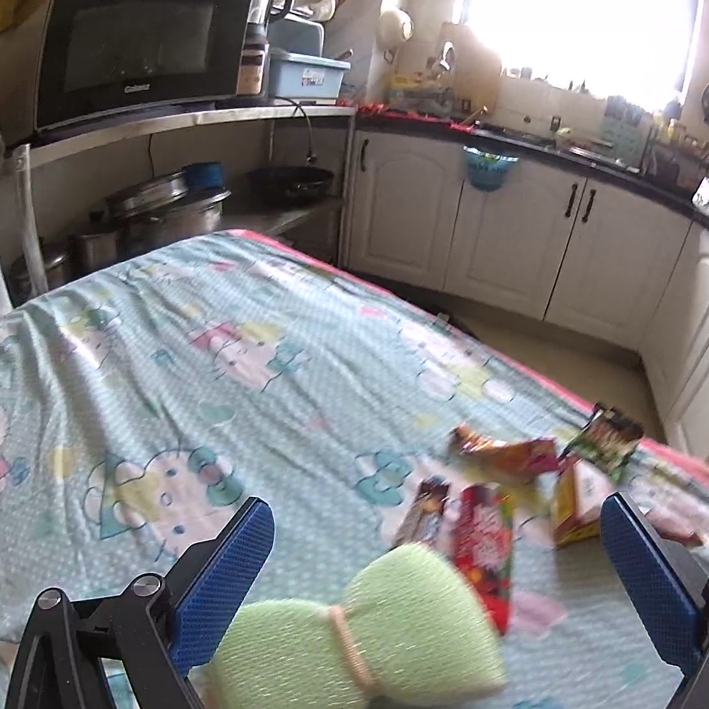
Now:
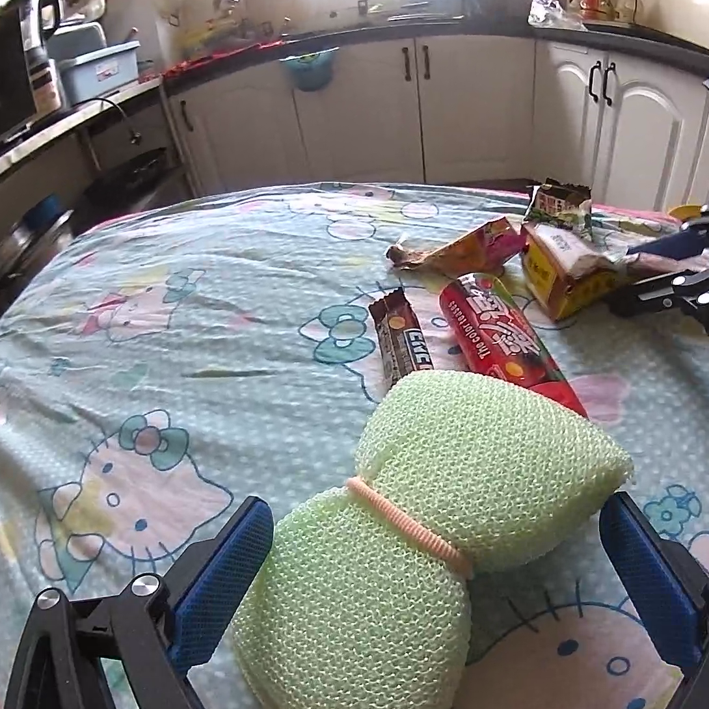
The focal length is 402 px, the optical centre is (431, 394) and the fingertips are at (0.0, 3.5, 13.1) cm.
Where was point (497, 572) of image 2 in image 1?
[391, 698]
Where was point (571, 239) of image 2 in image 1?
[599, 484]
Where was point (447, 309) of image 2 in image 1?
[463, 503]
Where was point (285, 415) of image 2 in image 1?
[315, 518]
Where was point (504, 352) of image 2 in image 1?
[473, 561]
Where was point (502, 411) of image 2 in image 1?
[443, 610]
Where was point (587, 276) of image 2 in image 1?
[591, 522]
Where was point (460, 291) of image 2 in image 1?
[480, 497]
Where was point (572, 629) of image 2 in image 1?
out of view
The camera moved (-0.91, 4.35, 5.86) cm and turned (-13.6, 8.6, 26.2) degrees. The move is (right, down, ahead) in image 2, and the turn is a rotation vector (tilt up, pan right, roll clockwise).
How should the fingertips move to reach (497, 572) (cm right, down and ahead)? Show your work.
In image 1: (391, 698)
Lens distortion: too large to triangulate
Estimated depth ≈ 12.7 cm
Right of the camera ≈ 2.2 cm
Down from the camera ≈ 6.1 cm
From the fingertips = (right, down, depth) − fingertips = (2.2, 6.1, 12.7) − (0.0, 3.5, 13.1) = (2.2, 2.6, -0.4) cm
Would closing now pinch that exact spot? no
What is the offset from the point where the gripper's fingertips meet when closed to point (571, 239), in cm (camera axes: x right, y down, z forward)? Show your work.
In image 1: (599, 484)
Lens distortion: too large to triangulate
Estimated depth ≈ 20.1 cm
Right of the camera ≈ 7.7 cm
Down from the camera ≈ -8.5 cm
From the fingertips = (right, down, depth) − fingertips = (7.7, -8.5, 20.1) − (0.0, 3.5, 13.1) = (7.7, -12.0, 7.0) cm
Would closing now pinch that exact spot? no
